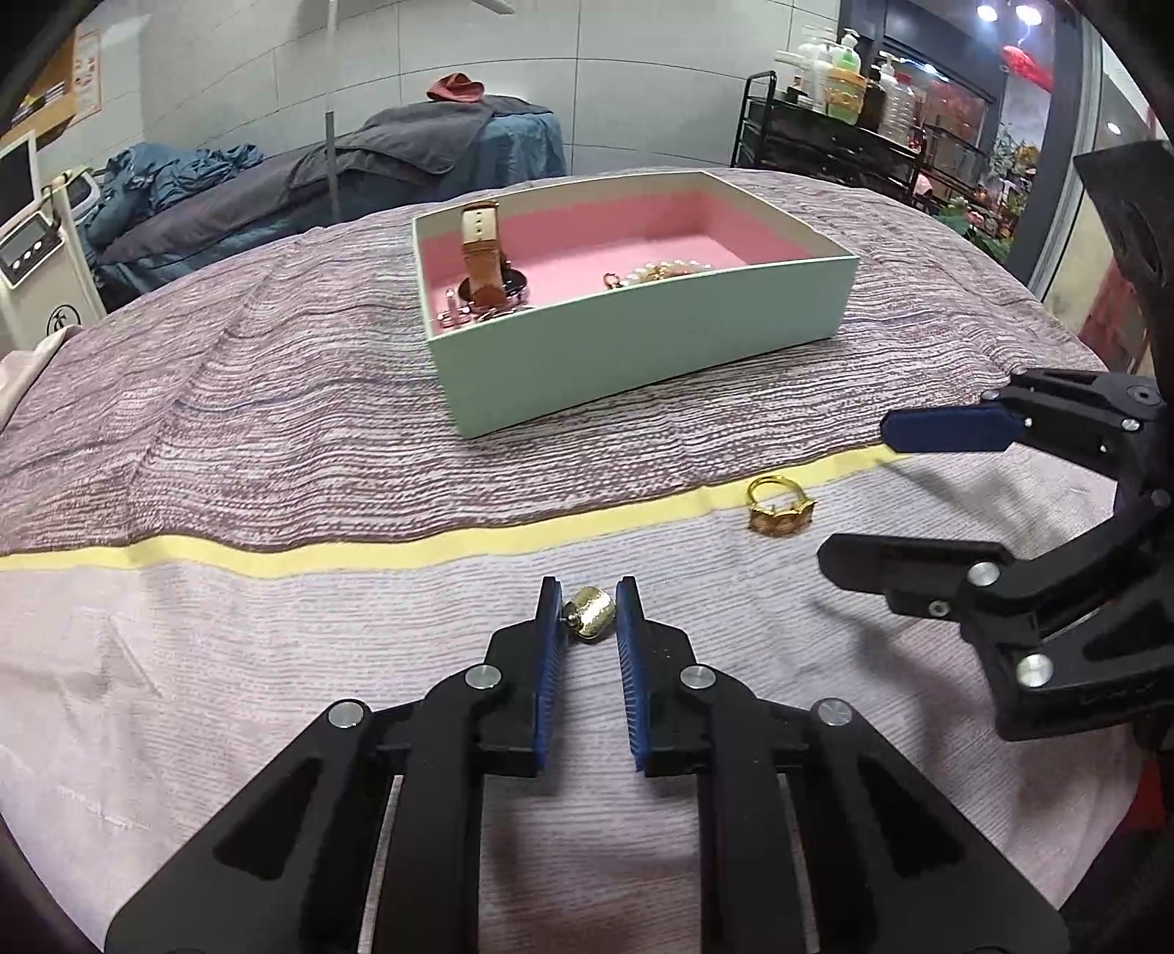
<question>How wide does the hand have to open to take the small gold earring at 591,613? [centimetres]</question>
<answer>1.6 cm</answer>
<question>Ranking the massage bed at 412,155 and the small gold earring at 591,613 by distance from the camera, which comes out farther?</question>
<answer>the massage bed</answer>
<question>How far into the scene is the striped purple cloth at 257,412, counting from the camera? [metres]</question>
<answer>0.176 m</answer>
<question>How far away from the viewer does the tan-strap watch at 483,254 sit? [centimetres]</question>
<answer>19.6 cm</answer>
